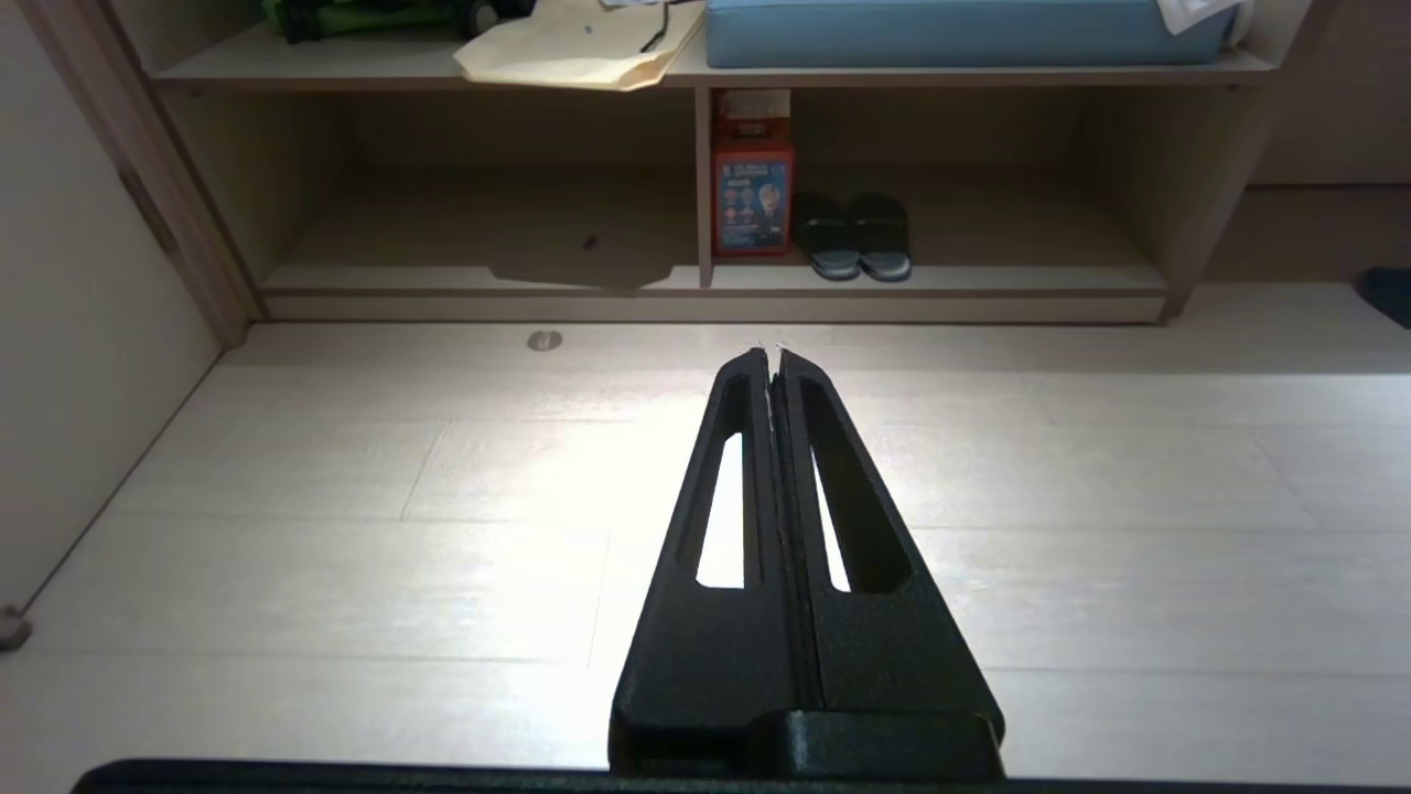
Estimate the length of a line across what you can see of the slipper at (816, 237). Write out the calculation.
Actual span ≈ 11.2 cm
Edge pixels: (794, 241), (855, 231)
Span in pixels = √((855 − 794)² + (241 − 231)²) = 62 px
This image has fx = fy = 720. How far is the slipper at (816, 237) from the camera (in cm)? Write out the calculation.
Depth = focal length × actual span ÷ span in pixels = 720 × 11.2 ÷ 62 = 130.1 cm
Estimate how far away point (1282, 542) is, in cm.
90.7
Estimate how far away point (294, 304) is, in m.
1.265
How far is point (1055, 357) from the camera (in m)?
1.193
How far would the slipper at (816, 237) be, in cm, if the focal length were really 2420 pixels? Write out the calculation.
Depth = focal length × actual span ÷ span in pixels = 2420 × 11.2 ÷ 62 = 437.2 cm
